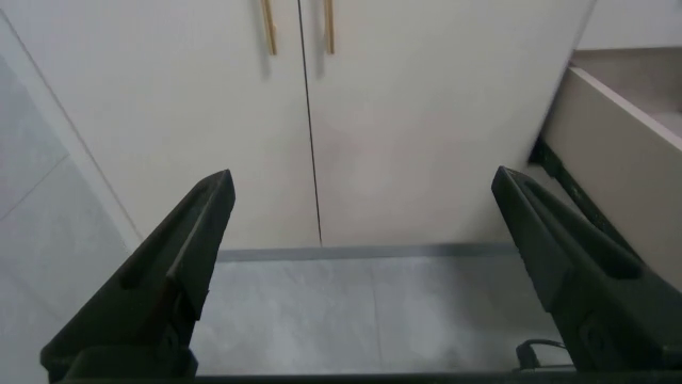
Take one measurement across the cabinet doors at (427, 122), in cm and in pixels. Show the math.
Actual size ~ 40.4 cm
Edge pixels: (312, 122), (541, 122)
Size in the image = 541 - 312 = 229 px
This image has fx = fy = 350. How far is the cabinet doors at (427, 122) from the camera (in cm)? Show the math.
Distance = focal length * actual size / size in the image = 350 * 40.4 / 229 = 61.7 cm
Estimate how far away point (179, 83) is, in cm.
52.5
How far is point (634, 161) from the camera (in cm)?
45.0
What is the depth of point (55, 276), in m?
0.56
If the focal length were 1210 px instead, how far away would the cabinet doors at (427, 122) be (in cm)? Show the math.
Distance = focal length * actual size / size in the image = 1210 * 40.4 / 229 = 213.5 cm
